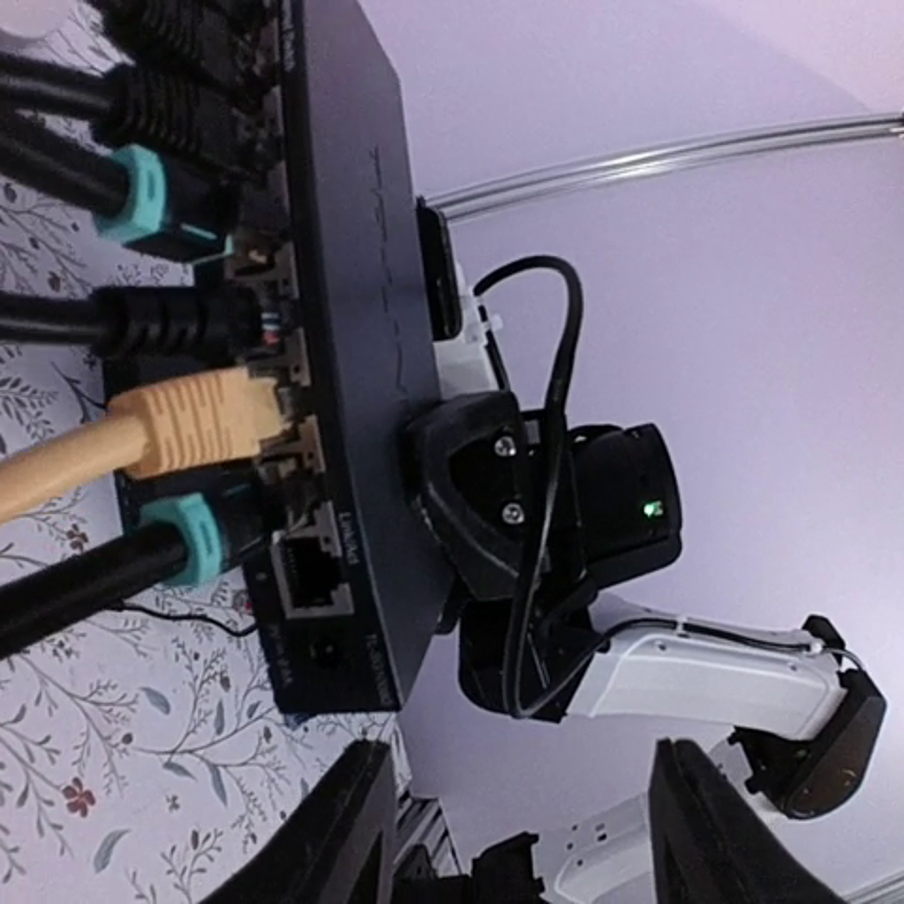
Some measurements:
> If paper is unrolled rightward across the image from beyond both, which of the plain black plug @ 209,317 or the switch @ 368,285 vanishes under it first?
The plain black plug.
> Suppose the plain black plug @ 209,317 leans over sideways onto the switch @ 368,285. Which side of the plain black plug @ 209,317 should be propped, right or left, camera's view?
Right.
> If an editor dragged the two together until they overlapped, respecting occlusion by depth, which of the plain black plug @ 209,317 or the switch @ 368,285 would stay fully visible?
The plain black plug.
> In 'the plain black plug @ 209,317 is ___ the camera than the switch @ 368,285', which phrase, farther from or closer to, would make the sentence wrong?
Farther from.
